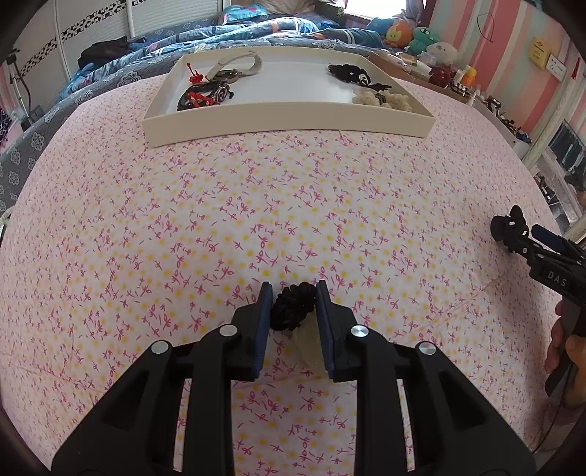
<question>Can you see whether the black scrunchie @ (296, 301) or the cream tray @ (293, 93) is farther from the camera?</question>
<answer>Of the black scrunchie @ (296, 301) and the cream tray @ (293, 93), the more distant from the viewpoint is the cream tray.</answer>
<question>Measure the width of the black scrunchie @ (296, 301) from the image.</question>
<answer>The black scrunchie @ (296, 301) measures 1.8 centimeters across.</answer>
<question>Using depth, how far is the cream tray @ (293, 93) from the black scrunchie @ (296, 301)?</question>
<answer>The distance of the cream tray @ (293, 93) from the black scrunchie @ (296, 301) is about 25.7 centimeters.</answer>
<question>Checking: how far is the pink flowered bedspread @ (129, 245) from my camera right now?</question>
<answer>The distance between the lens and the pink flowered bedspread @ (129, 245) is 13.1 centimeters.</answer>
